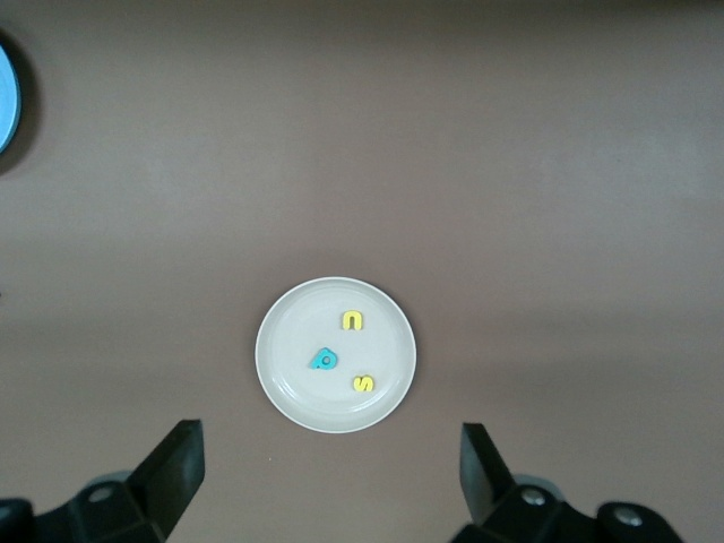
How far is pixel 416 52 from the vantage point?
1.724ft

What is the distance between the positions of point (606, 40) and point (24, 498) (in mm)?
956

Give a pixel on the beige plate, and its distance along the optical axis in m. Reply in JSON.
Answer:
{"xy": [334, 354], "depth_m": 0.555}

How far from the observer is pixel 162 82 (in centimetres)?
53.5

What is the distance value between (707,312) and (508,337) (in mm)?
252

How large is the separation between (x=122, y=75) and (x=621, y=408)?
758 millimetres

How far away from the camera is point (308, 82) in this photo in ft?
1.743

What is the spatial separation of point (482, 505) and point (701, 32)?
0.645m

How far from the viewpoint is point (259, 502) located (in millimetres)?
586

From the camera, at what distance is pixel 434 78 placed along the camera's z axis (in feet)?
1.731

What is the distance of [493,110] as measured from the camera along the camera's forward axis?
0.530m

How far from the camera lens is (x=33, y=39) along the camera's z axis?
0.534 meters

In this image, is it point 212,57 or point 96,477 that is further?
point 96,477

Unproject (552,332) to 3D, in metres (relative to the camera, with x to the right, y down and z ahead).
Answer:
(0.239, 0.075, 0.554)

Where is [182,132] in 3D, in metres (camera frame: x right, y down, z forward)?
(-0.226, -0.174, 0.540)

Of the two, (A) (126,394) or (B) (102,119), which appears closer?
(B) (102,119)

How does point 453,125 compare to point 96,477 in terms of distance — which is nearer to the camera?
point 453,125

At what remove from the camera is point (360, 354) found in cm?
55.7
